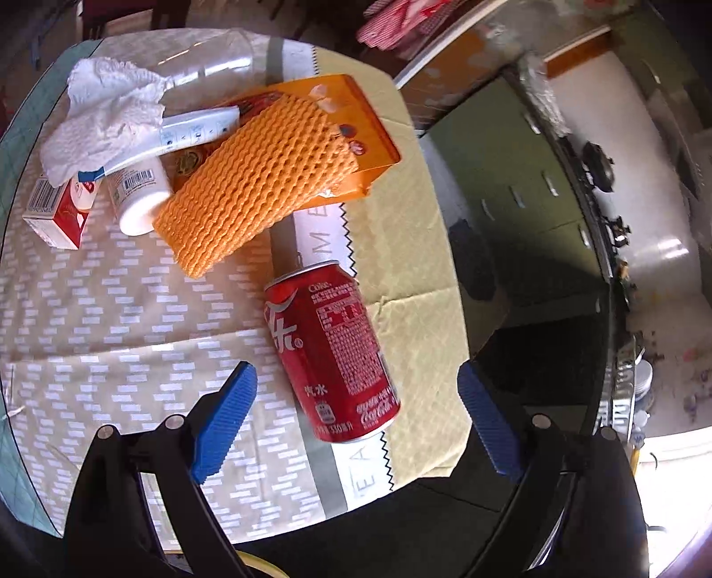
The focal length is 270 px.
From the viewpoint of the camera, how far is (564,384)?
28.02 inches

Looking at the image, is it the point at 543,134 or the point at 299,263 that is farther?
the point at 543,134

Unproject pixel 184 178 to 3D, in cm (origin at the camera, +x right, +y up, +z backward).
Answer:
(-12.6, 8.7, -16.0)

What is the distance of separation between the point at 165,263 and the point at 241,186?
84 millimetres

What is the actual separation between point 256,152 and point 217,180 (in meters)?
0.029

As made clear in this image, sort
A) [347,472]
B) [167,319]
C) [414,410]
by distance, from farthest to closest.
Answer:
[414,410]
[347,472]
[167,319]

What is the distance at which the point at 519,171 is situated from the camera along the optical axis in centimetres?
121.9

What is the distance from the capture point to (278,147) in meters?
0.143

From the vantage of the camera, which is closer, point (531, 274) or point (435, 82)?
point (435, 82)

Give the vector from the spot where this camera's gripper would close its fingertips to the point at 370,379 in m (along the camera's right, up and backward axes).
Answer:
(0.009, -0.017, -0.043)

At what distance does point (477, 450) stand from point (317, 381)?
0.795 m

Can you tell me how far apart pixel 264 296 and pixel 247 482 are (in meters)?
0.148

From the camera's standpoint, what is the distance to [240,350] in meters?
0.184

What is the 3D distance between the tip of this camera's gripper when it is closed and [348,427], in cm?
6.1

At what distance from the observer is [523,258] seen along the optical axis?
1.424m

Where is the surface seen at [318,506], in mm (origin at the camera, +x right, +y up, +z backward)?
(-31, -182, -185)

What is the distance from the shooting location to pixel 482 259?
160.5 cm

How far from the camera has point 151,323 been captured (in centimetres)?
15.2

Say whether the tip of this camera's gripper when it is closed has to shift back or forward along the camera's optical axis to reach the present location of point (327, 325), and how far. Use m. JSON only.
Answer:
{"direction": "forward", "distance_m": 0.038}

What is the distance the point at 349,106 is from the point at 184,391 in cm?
26.8

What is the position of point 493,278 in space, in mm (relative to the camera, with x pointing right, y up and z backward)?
(908, 120, -1635)

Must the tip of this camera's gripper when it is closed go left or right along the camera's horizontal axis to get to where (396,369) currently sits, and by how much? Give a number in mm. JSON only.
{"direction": "right", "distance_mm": 39}

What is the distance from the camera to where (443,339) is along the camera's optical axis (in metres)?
0.292

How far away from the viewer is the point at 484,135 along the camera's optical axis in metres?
1.261

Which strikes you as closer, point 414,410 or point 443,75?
point 414,410

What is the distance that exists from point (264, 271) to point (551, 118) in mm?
1715

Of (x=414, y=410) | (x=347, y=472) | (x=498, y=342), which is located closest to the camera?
(x=347, y=472)
